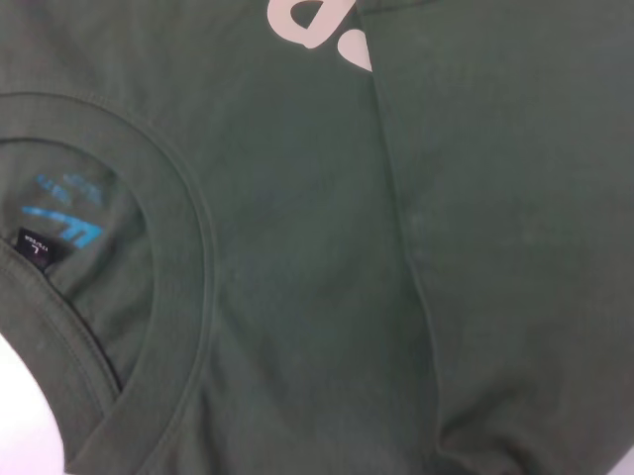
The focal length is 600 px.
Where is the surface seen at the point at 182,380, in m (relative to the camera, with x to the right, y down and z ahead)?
(-0.053, 0.054, 0.228)

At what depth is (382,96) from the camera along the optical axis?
24.1 centimetres

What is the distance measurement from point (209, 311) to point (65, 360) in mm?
60

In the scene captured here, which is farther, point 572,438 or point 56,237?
point 56,237

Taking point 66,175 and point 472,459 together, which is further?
point 66,175

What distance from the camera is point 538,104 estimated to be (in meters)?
0.23

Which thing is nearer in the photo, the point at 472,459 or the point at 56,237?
the point at 472,459

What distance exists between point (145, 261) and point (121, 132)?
0.190 feet

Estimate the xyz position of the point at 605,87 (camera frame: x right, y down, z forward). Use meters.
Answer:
(0.107, -0.058, 0.230)

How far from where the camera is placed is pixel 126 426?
0.744 feet

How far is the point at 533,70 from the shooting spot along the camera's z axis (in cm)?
23.4

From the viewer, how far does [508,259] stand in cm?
22.1

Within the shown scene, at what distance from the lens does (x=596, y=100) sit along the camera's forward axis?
0.751 feet

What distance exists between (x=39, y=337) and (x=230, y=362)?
0.08 metres

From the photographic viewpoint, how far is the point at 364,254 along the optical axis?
230 millimetres

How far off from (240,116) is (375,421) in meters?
0.13

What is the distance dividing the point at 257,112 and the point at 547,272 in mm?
130

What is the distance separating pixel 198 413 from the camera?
22.5 centimetres

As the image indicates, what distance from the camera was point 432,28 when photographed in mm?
243

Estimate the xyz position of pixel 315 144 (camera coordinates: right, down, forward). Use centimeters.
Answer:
(-0.3, -3.8, 24.3)

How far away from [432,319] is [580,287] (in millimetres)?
53
